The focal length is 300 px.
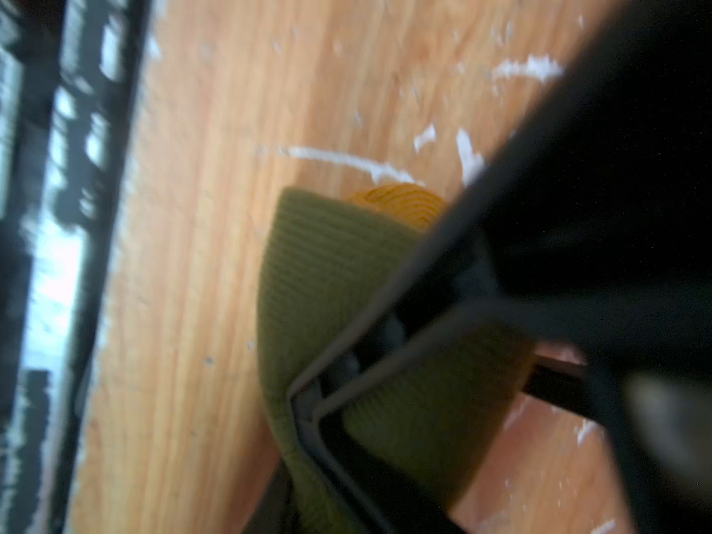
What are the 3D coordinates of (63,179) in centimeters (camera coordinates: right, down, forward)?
(-7.2, -2.0, 7.0)

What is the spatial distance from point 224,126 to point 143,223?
3.2 cm

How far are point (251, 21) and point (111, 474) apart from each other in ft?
0.410

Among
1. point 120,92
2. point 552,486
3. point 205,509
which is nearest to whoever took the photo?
point 120,92

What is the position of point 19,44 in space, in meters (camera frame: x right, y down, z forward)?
(-0.076, -0.047, 0.063)

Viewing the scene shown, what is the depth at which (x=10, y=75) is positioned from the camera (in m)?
0.063

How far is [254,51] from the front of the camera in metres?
0.078

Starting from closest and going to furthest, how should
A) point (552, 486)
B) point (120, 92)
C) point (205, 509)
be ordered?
point (120, 92)
point (205, 509)
point (552, 486)

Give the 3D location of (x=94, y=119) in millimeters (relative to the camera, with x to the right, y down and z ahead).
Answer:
(-65, -34, 70)

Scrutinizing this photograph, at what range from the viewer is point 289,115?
0.084 m

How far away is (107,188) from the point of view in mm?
74

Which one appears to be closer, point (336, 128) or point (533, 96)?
point (336, 128)

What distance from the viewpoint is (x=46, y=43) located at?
2.53 inches

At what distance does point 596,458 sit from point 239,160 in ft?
0.817

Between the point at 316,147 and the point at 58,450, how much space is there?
0.359ft

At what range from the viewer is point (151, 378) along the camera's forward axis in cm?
8.4

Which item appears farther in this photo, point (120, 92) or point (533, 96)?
point (533, 96)

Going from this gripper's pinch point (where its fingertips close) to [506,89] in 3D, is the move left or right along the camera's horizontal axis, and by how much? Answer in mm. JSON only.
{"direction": "right", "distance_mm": 61}

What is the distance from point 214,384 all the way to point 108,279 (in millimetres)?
41

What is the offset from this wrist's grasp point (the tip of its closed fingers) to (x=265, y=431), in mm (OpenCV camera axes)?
(-26, 4, 6)

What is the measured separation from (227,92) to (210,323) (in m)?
0.061

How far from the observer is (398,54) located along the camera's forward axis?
0.093 meters

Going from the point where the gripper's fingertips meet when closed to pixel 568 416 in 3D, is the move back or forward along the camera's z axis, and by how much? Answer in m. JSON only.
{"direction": "forward", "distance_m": 0.074}

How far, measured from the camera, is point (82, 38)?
2.61 inches

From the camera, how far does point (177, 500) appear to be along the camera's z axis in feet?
0.309

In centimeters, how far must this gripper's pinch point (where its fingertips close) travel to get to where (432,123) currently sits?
9.9

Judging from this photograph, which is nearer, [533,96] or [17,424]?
[17,424]
